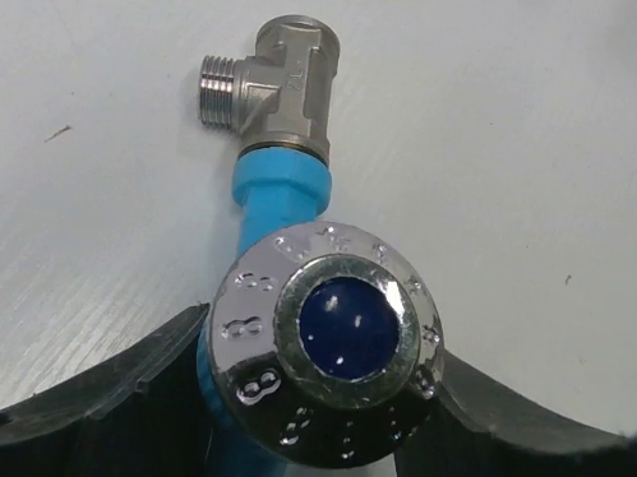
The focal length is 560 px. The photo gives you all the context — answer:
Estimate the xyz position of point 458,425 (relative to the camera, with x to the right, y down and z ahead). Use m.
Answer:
(0.019, 0.026, 0.075)

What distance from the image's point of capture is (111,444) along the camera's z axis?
0.079m

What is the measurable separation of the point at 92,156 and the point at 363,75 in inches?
3.63

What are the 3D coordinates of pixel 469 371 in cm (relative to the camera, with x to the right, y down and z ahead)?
(2.7, 2.4, 9.7)

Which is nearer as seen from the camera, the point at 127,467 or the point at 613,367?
the point at 127,467

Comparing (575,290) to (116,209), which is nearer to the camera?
(116,209)

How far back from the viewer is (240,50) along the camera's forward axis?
181mm

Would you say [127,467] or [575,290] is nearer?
[127,467]

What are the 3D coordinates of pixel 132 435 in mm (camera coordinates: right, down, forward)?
(-30, 32, 88)

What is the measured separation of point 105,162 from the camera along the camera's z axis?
15.8 cm

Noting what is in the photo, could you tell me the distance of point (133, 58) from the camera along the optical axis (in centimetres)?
17.0

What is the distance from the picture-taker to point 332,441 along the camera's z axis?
0.077 metres

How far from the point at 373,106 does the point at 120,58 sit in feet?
0.268

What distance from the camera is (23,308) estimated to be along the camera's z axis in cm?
14.1

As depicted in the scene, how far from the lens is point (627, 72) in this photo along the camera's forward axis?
22.9 cm

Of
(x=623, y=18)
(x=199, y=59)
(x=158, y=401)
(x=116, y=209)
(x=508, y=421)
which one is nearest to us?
(x=508, y=421)

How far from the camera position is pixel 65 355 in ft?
0.461

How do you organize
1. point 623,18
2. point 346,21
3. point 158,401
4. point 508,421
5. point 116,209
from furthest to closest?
point 623,18, point 346,21, point 116,209, point 158,401, point 508,421

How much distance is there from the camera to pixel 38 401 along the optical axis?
0.083 metres

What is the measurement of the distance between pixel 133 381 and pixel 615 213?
185 mm

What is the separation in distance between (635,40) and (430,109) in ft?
0.362

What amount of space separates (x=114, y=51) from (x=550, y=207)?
0.506ft
